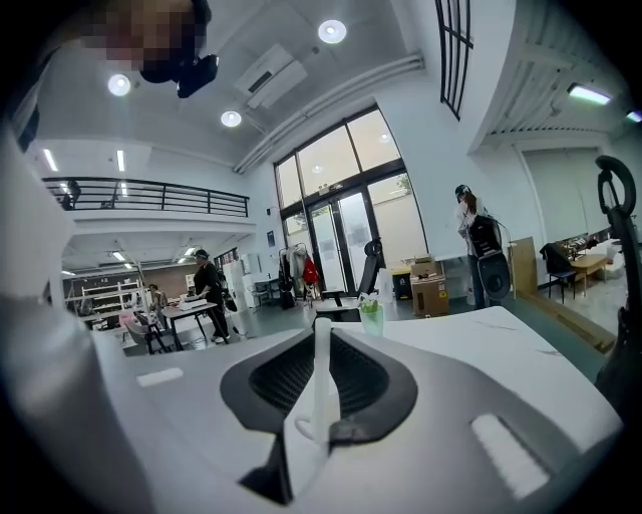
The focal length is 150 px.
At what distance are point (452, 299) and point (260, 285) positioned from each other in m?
4.48

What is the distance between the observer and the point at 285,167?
4171mm

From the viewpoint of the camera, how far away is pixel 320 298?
3696 millimetres

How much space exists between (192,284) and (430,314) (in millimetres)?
9061

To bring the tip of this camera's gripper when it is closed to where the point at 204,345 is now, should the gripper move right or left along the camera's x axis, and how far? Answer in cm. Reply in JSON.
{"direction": "left", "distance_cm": 191.8}

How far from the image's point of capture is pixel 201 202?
341.1 cm

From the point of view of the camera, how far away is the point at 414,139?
213.5cm

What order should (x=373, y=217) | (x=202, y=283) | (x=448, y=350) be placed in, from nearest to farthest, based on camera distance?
(x=448, y=350) → (x=202, y=283) → (x=373, y=217)

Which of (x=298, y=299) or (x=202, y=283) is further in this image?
(x=298, y=299)

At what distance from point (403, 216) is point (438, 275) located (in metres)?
1.34

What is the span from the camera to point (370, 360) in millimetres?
69

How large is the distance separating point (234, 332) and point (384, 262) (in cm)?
318.3

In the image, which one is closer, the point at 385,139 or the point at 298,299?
the point at 385,139

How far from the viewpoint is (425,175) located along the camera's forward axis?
2164 millimetres

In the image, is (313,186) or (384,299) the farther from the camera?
(313,186)

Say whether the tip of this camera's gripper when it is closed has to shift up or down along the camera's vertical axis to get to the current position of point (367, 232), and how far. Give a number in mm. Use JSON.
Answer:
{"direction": "up", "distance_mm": 521}

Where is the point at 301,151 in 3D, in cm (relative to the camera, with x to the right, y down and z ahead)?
(-61.1, -296.3, 382.6)

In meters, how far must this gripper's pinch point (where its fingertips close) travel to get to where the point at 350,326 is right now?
0.50

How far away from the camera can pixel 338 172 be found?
3.29 m

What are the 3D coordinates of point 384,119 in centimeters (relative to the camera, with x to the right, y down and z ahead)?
(133.7, -291.3, 250.1)

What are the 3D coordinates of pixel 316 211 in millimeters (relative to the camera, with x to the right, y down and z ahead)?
(-160, -1095, 3741)

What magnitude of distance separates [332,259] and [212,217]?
3.41 meters

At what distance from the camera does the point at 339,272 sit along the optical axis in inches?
139.17

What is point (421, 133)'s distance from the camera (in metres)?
2.03

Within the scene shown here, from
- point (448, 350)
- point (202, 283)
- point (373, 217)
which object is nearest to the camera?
point (448, 350)

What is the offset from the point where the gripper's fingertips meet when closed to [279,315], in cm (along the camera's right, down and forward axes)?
(-91.4, 124.4, 291.6)

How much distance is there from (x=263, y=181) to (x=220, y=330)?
4.17 metres
